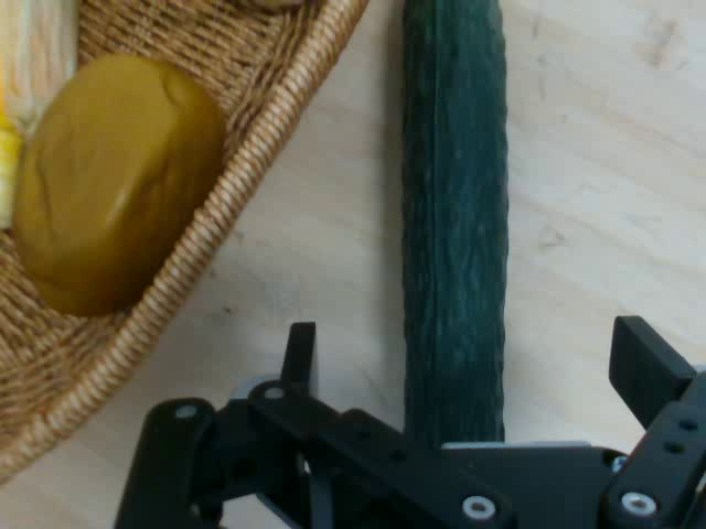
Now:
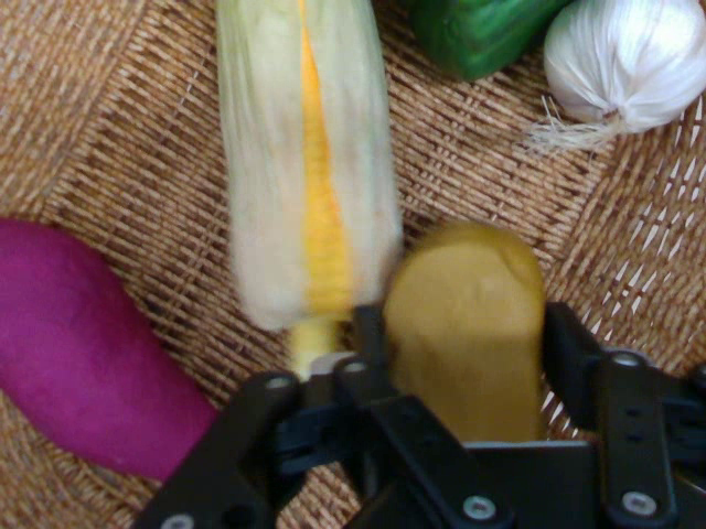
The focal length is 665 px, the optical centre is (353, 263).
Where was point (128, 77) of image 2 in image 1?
out of view
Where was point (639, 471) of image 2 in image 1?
on the gripper
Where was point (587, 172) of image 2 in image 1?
[256, 48]
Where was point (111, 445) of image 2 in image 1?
out of view
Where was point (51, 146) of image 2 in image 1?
out of view
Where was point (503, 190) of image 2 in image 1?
[189, 61]
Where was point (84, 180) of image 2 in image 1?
out of view
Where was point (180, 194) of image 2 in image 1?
out of view
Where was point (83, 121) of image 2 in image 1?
out of view
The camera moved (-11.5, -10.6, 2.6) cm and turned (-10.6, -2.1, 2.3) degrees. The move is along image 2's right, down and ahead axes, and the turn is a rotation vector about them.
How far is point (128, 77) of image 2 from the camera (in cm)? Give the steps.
Same point in image 1: out of view, so can't triangulate
Estimated depth ~ 24.4 cm
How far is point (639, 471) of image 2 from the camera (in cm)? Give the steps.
Same point in image 1: it moves with the camera, so can't triangulate
Estimated depth ~ 10.1 cm
